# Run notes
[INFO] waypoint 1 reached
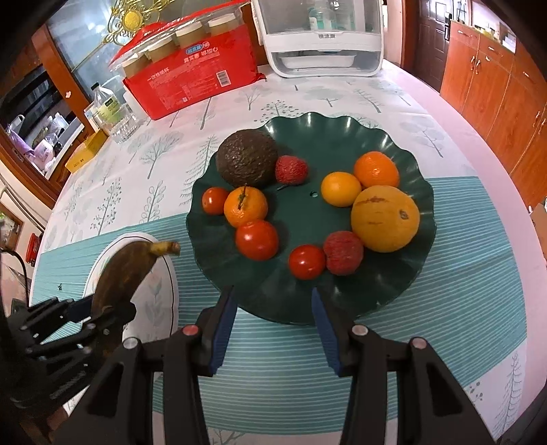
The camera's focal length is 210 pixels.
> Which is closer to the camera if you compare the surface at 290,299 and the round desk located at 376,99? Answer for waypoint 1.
the surface at 290,299
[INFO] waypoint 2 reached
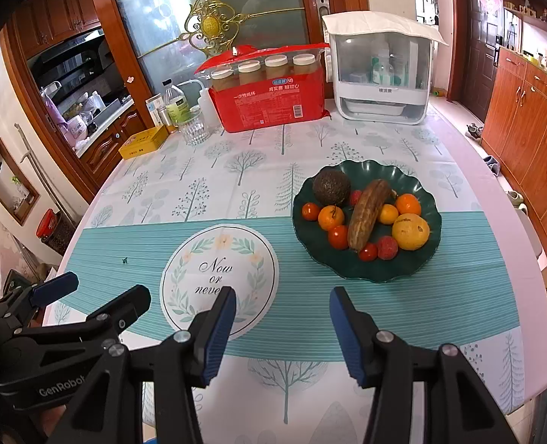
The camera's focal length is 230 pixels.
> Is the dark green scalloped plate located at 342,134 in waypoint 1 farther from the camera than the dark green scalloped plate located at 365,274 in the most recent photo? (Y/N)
N
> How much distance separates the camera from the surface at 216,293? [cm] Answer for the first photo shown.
~18.0 cm
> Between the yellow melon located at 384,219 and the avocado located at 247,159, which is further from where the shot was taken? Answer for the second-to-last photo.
the avocado
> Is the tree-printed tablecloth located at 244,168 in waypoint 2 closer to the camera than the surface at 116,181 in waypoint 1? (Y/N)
N
